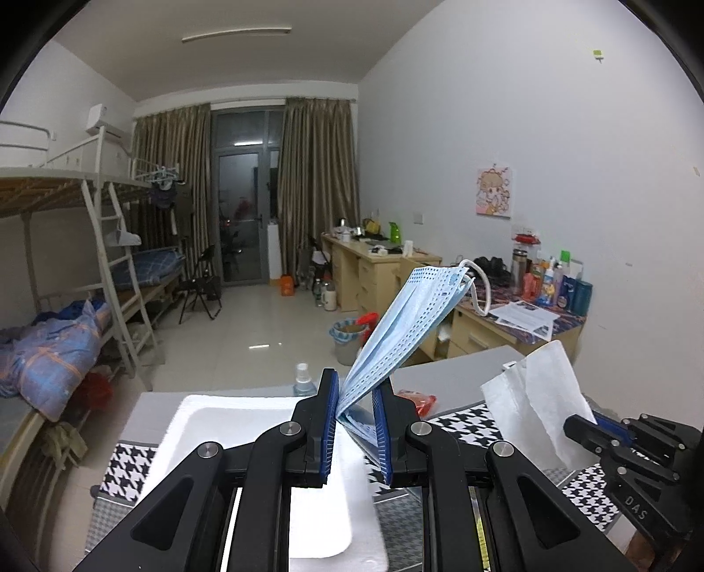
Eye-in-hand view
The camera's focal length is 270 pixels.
Looking at pixel (185, 161) and the blue face mask at (396, 335), the one further back is pixel (185, 161).
The estimated distance from pixel (420, 172) to pixel (185, 161) is 3.04 meters.
Between pixel (364, 271) and pixel (245, 261), the more distant from the lens is pixel (245, 261).
Going straight from the blue face mask at (396, 335) to pixel (490, 426) covers 0.41 meters.
Seen from the camera, pixel (142, 390) lies at a depth of 1.41 meters.
Pixel (490, 426) and pixel (390, 429) differ in depth, and the closer of them is pixel (390, 429).
The camera is separated from pixel (420, 172) by 2.12 meters.
